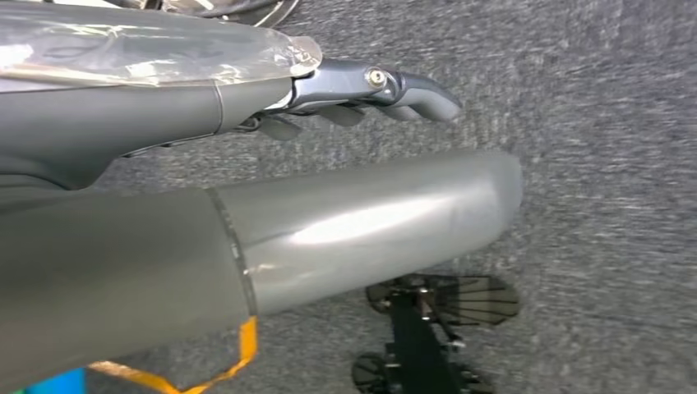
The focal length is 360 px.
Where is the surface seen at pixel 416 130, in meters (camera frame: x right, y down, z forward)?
(0.102, -0.110, 0.554)

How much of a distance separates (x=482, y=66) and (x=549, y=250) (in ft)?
0.924

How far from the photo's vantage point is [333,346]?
2.090ft

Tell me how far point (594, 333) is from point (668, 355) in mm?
83

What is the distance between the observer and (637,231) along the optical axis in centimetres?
45.9

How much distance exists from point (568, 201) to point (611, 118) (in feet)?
0.392

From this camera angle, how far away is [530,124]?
49.4 centimetres

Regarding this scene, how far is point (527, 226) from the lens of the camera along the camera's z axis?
1.663 ft

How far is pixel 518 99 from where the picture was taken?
1.631 ft

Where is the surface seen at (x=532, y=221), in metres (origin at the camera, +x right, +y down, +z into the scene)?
(0.259, 0.030, 0.504)

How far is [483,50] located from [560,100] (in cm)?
12.7

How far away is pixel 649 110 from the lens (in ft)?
1.454

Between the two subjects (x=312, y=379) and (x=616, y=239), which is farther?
(x=312, y=379)

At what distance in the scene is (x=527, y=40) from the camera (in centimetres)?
48.7

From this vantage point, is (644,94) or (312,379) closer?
(644,94)

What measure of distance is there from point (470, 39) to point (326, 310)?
0.501 meters

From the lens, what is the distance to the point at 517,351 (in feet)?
1.724

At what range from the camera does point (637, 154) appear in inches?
17.78

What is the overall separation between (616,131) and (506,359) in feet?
1.173

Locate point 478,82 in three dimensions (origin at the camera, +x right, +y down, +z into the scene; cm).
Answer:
(18.7, -17.2, 51.5)
